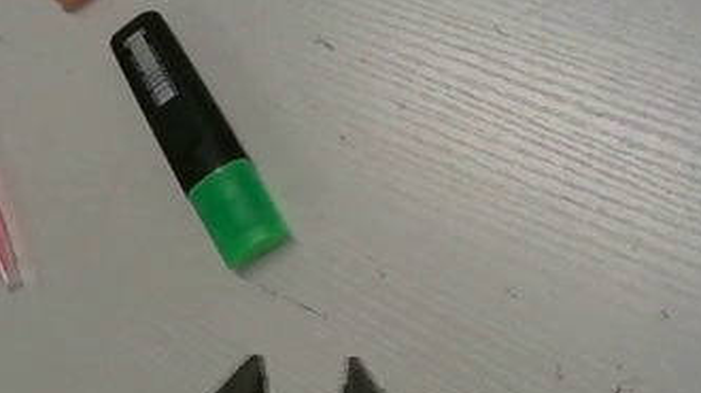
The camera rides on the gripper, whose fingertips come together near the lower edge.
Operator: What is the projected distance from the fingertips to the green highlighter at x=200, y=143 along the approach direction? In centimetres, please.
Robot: Approx. 14.9 cm
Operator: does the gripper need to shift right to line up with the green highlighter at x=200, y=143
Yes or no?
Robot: No
